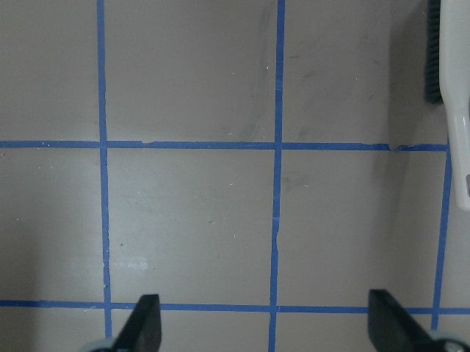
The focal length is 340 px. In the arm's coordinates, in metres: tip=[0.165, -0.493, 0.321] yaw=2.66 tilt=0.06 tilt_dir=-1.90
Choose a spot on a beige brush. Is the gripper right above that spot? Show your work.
Beige brush: at (459, 110)
Spot straight below the gripper: (249, 207)
Error right in the image ≈ 0.255 m
Error up in the image ≈ 0.122 m
Image right, in the arm's axes = (cos(yaw), sin(yaw)) = (cos(2.66), sin(2.66)) = (-0.886, 0.463)
Image up, in the arm's axes = (-sin(yaw), cos(yaw)) = (-0.463, -0.886)
Move = error right × image right + error up × image up = 0.255 × (-0.886, 0.463) + 0.122 × (-0.463, -0.886) = (-0.282, 0.010) m
New position = tip + move = (0.165, -0.493) + (-0.282, 0.010) = (-0.117, -0.483) m
Distance to move = √((-0.282)² + 0.010²) = 0.282 m
Lined up (within 0.02 m)? 0.282 ≥ 0.02, so no
